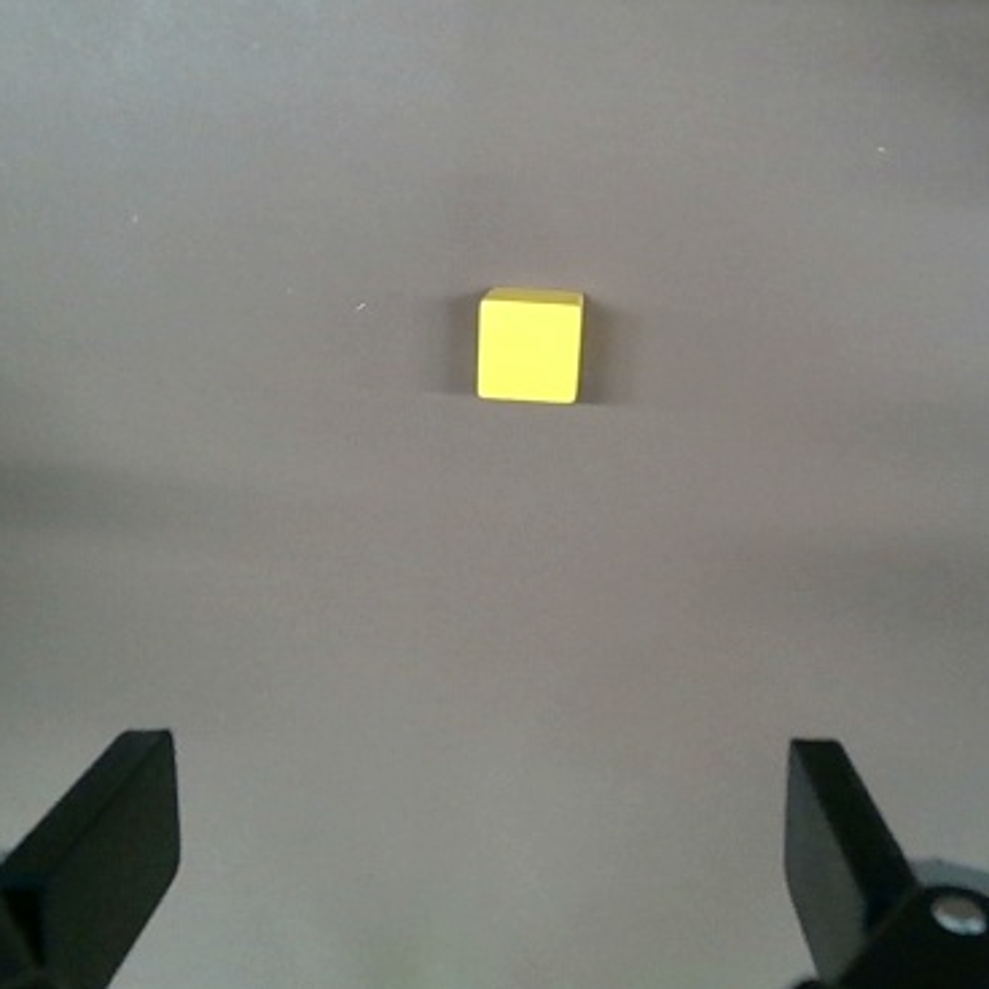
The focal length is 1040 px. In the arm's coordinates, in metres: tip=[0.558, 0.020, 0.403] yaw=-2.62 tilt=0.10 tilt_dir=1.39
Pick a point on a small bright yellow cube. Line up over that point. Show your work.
Small bright yellow cube: at (533, 326)
Spot straight below the gripper: (583, 350)
Offset right in the picture ≈ -0.023 m
Offset up in the picture ≈ 0.020 m
Picture right, in the arm's axes = (cos(yaw), sin(yaw)) = (cos(-2.62), sin(-2.62)) = (-0.867, -0.498)
Picture up, in the arm's axes = (-sin(yaw), cos(yaw)) = (0.498, -0.867)
Move = offset right * picture right + offset up * picture up = -0.023 * (-0.867, -0.498) + 0.020 * (0.498, -0.867) = (0.030, -0.006) m
Goal = tip + move = (0.558, 0.020) + (0.030, -0.006) = (0.588, 0.014) m
Distance to move = sqrt(0.030^2 + (-0.006)^2) = 0.031 m
Lined up before moving (within 0.02 m)? 0.031 >= 0.02, so no
